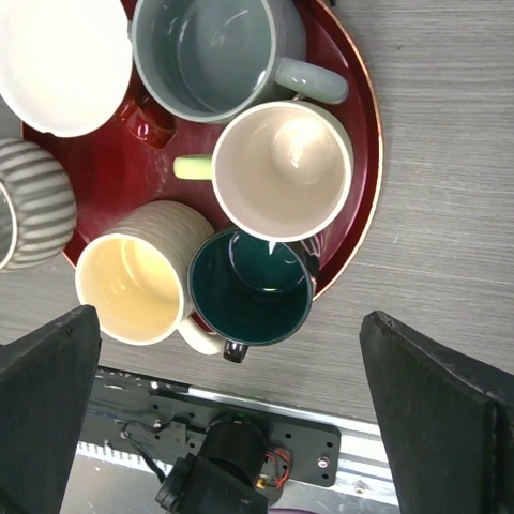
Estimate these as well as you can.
Left or right: which way must the jaws travel to line up with the dark teal cup at (252, 275)? right
Does the red tray at (119, 170) lie left or right of the jaws? left
How far forward, along the gripper's axis, is the red tray at (119, 170) from the tips of the jaws? ~9.6 inches
What advance is still needed to bring the fingertips level with the dark teal cup at (252, 275)? ~6.5 inches
